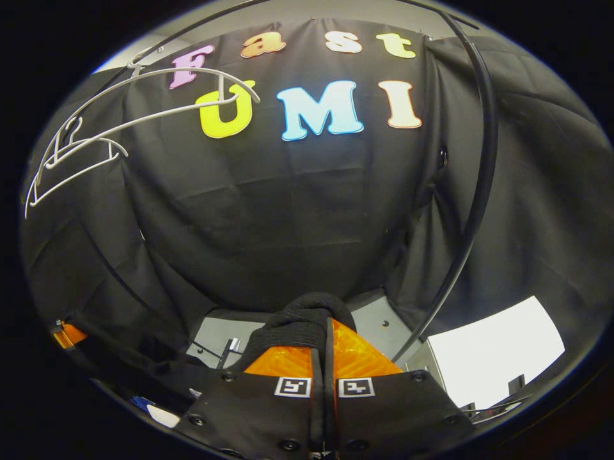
Quick one: depth of the spot at (268, 243)?
About 36.8 inches from the camera.
distance from camera to the spot at (385, 197)?
It's about 33.2 inches away.
depth from camera for the spot at (206, 356)
Close to 32.6 inches.
Quick one: the spot at (435, 368) or the spot at (371, 93), which is farther out from the camera?
The spot at (371, 93), I'd say.
